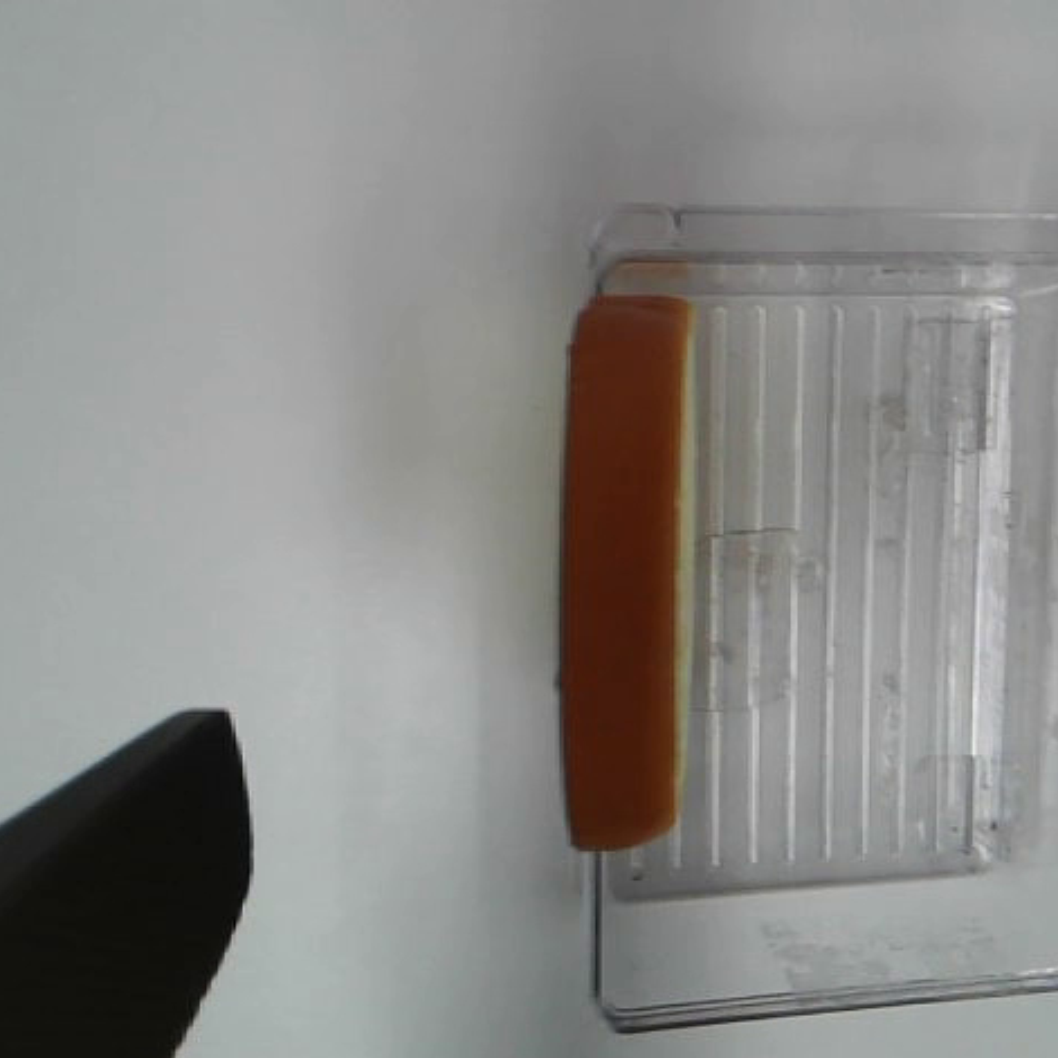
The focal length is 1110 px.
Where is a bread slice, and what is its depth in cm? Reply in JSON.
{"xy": [627, 585], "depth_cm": 17.2}
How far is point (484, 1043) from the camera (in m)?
0.318
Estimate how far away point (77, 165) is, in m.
0.284
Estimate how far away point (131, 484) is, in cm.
29.1
